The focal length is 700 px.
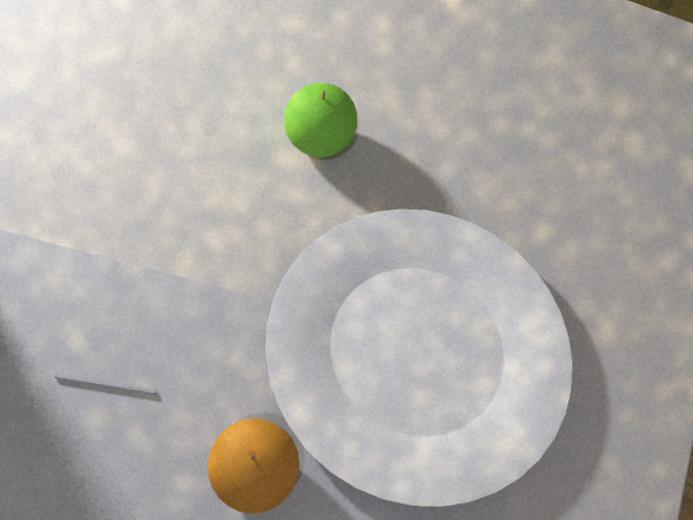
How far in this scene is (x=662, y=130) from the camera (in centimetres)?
73.8

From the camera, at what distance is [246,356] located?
589 mm

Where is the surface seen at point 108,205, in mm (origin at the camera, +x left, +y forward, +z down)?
(219, 636, -50)

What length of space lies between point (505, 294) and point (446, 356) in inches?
3.15

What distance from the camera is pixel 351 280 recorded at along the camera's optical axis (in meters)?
0.622

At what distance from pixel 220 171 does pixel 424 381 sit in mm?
273

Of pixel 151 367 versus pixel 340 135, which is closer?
pixel 151 367

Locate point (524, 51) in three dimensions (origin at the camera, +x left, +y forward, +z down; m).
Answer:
(-0.192, 0.765, -0.225)

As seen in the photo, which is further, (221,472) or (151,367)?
(151,367)

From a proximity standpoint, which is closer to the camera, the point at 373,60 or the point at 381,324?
the point at 381,324

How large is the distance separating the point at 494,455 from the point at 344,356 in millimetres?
143

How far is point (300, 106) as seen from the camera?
63.3 centimetres

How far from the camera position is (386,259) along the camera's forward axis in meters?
0.633

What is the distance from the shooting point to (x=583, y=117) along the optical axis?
0.735m

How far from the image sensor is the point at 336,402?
57.3 cm

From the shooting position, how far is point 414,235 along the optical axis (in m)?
0.641

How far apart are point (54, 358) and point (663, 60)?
2.267 ft
